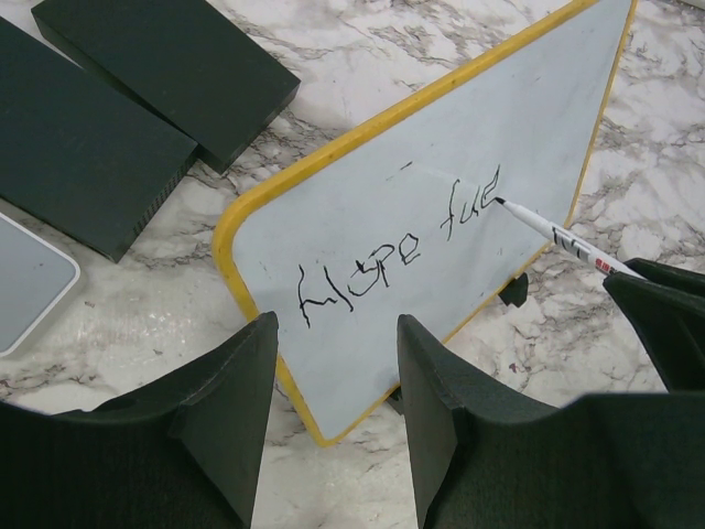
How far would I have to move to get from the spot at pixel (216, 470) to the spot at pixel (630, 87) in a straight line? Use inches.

26 in

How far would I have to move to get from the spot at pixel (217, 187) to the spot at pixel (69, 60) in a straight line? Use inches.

5 in

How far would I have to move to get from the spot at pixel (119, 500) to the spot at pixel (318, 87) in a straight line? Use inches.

15 in

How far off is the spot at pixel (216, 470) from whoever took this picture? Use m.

0.08 m

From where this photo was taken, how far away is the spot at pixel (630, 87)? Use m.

0.54 m

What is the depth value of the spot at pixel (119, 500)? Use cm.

6 cm

